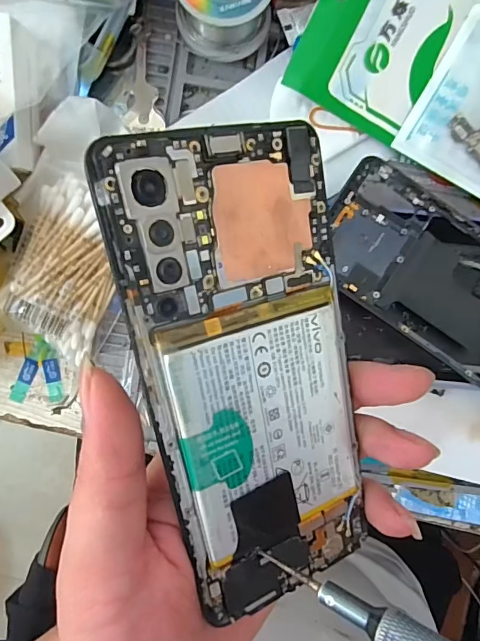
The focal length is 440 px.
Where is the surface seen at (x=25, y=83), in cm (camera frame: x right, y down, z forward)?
(-10.9, -11.8, 23.7)

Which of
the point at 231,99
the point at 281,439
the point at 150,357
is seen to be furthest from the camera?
the point at 231,99

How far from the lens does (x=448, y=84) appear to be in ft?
0.863

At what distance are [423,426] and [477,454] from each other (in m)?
0.037

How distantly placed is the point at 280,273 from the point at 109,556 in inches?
3.79

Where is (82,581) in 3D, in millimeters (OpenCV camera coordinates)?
(-44, 73, 116)

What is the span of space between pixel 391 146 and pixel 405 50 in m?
0.049

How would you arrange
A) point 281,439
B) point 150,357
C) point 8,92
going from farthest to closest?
point 8,92
point 281,439
point 150,357

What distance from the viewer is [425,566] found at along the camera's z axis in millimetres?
498

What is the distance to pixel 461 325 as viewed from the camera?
10.02 inches

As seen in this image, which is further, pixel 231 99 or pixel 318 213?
pixel 231 99

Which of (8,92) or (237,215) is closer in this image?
(237,215)

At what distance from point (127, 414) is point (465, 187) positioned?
0.814 ft

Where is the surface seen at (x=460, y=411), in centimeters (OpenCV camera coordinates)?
(13.1, 5.5, 26.0)

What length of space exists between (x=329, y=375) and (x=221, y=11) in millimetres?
203

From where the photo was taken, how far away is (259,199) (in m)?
0.134

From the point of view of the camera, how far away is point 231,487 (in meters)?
0.136

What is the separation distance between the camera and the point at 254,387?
0.450 feet

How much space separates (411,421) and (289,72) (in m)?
0.211

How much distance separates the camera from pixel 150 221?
0.116 meters

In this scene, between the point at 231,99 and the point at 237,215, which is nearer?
the point at 237,215

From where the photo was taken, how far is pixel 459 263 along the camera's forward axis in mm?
259

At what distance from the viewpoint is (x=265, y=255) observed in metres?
0.136
